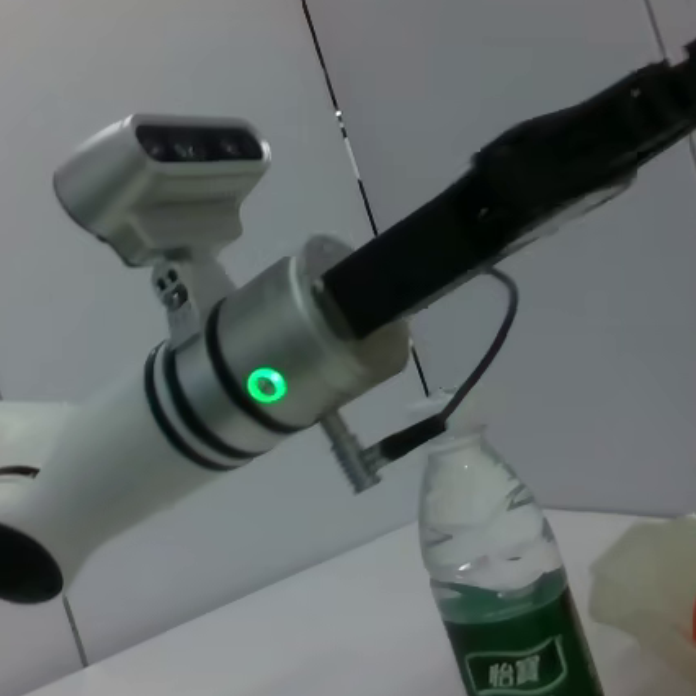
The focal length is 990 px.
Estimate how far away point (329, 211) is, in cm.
100.2
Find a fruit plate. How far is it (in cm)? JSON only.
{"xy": [665, 572], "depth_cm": 54.3}
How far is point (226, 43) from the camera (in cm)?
98.3
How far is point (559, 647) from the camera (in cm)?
42.7
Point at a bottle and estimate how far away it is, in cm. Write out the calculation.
Pixel: (508, 606)
Edges: (436, 602), (563, 563)
Apparent size = √((563 - 436)² + (602 - 563)²) = 133 px
Actual size ≈ 5.8 cm
Distance from the camera = focal length · actual size / apparent size = 990 · 5.8 / 133 = 43.2 cm
